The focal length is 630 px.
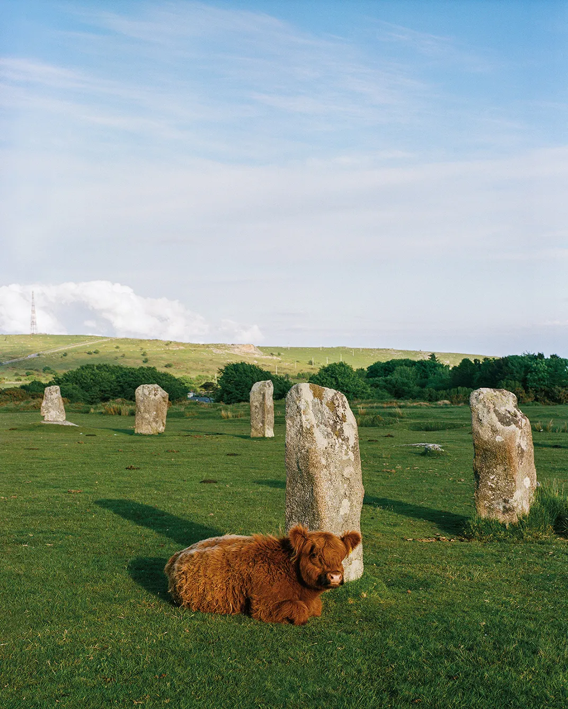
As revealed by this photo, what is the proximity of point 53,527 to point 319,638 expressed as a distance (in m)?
6.89

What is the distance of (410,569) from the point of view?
9227mm

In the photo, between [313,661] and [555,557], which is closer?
[313,661]

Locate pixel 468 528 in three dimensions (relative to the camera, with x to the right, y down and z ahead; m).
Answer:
(3.60, 3.39, 12.23)

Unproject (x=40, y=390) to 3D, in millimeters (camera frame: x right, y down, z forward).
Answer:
(-25354, 3716, 65062)

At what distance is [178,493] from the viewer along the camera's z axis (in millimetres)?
15523

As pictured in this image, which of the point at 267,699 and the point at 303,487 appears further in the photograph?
the point at 303,487

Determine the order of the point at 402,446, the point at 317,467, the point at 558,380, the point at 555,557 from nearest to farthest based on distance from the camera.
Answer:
the point at 317,467 < the point at 555,557 < the point at 402,446 < the point at 558,380

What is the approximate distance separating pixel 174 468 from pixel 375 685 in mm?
15172

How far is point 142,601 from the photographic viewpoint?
7.37m

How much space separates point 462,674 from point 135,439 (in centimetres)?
2536

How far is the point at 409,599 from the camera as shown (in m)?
7.79

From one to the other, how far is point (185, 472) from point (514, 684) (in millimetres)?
14608

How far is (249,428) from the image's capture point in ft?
119

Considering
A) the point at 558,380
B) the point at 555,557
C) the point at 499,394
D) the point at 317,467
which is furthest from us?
the point at 558,380

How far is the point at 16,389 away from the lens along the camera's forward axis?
2472 inches

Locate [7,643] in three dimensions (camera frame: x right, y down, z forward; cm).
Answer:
(-271, 282, 612)

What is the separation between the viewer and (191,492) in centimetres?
1576

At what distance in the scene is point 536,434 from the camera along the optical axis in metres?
30.2

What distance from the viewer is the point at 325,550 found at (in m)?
6.68

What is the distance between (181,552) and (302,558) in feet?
5.27

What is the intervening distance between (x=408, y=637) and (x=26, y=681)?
3.66 meters

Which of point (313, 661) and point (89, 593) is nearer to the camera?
point (313, 661)
